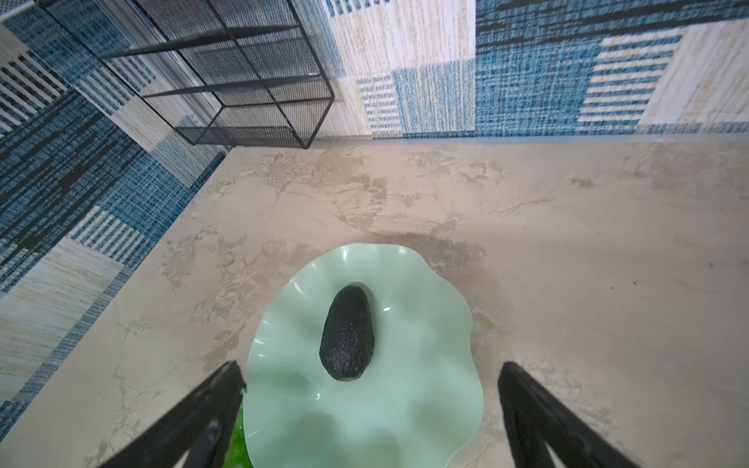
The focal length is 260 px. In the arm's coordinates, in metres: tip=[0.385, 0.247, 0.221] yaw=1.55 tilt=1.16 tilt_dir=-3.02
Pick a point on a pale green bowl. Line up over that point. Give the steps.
Pale green bowl: at (399, 418)
Going straight down, the gripper lands at: (432, 422)
Offset right in the picture ~ -0.035 m
Offset up in the picture ~ 0.006 m
Picture right, in the arm's axes = (cos(yaw), sin(yaw)) = (cos(1.55), sin(1.55)) = (0.021, 1.000)
Picture up, in the arm's axes = (-sin(yaw), cos(yaw)) = (-1.000, 0.021)
Move = offset right * picture right + offset up * picture up = -0.035 * (0.021, 1.000) + 0.006 * (-1.000, 0.021) = (-0.007, -0.035) m
Target = tip + move = (0.385, 0.247) + (-0.007, -0.035) = (0.378, 0.212) m
Distance to move = sqrt((-0.007)**2 + (-0.035)**2) = 0.036 m
Already lined up (within 0.02 m)? 0.036 >= 0.02, so no
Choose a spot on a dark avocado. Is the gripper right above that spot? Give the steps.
Dark avocado: at (347, 345)
Going straight down, the gripper lands at: (432, 422)
Offset right in the picture ~ -0.074 m
Offset up in the picture ~ 0.061 m
Picture right, in the arm's axes = (cos(yaw), sin(yaw)) = (cos(1.55), sin(1.55)) = (0.021, 1.000)
Picture up, in the arm's axes = (-sin(yaw), cos(yaw)) = (-1.000, 0.021)
Move = offset right * picture right + offset up * picture up = -0.074 * (0.021, 1.000) + 0.061 * (-1.000, 0.021) = (-0.063, -0.073) m
Target = tip + move = (0.385, 0.247) + (-0.063, -0.073) = (0.322, 0.174) m
Distance to move = sqrt((-0.063)**2 + (-0.073)**2) = 0.096 m
Lined up (within 0.02 m)? 0.096 >= 0.02, so no
